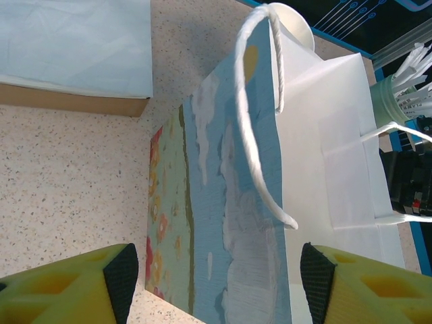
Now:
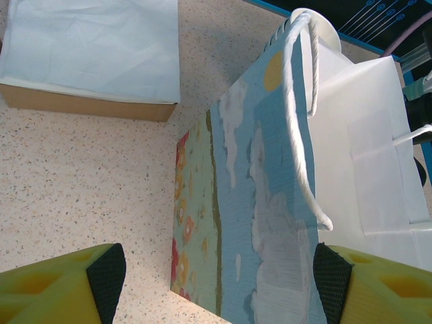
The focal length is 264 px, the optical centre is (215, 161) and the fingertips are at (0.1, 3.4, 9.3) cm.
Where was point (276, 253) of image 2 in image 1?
[245, 252]
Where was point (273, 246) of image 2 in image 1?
[243, 244]
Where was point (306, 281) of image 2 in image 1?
[273, 279]
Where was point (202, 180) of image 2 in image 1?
[175, 177]
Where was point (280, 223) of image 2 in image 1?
[249, 222]
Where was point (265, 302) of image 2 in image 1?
[235, 301]
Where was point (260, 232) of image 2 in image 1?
[231, 230]
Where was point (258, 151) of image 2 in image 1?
[229, 148]
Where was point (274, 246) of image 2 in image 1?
[243, 244]
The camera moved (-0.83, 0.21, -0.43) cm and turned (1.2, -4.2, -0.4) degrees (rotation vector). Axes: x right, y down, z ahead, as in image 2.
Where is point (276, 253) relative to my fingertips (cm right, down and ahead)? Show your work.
Match in image 1: (245, 252)
Lens distortion: small
Corrected for the turn = (245, 252) rotated by (-1.2, 4.2, 0.4) degrees = (264, 260)
Parallax in x = 264 − 276 = -12 px
Pixels from centre = 264 − 215 = 49 px
Depth = (focal length × move right − pixels from centre × move ahead) / parallax = (264 × (-0.83) − 49 × (-0.43)) / (-12) = (-219.12 − (-21.07)) / (-12) = -198.05 / (-12) = 16.5 cm
Right of the camera = (x − centre x) × depth / focal length = (276 − 215) × 16.5 / 264 = 3.8 cm
Down from the camera = (y − centre y) × depth / focal length = (253 − 161) × 16.5 / 264 = 5.8 cm
Offset = (right, down, depth) − fingertips = (3.8, 5.8, 16.5) − (0.1, 3.4, 9.3) = (3.7, 2.4, 7.2) cm
Between the fingers? no
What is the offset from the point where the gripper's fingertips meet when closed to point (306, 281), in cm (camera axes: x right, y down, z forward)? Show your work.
Match in image 1: (273, 279)
Lens distortion: small
Corrected for the turn = (273, 279) rotated by (-1.2, 4.2, 0.4) degrees = (293, 289)
Parallax in x = 293 − 306 = -13 px
Pixels from centre = 293 − 215 = 78 px
Depth = (focal length × move right − pixels from centre × move ahead) / parallax = (264 × (-0.83) − 78 × (-0.43)) / (-13) = (-219.12 − (-33.54)) / (-13) = -185.58 / (-13) = 14.3 cm
Right of the camera = (x − centre x) × depth / focal length = (306 − 215) × 14.3 / 264 = 4.9 cm
Down from the camera = (y − centre y) × depth / focal length = (281 − 161) × 14.3 / 264 = 6.5 cm
Offset = (right, down, depth) − fingertips = (4.9, 6.5, 14.3) − (0.1, 3.4, 9.3) = (4.8, 3.1, 5.0) cm
Between the fingers? no
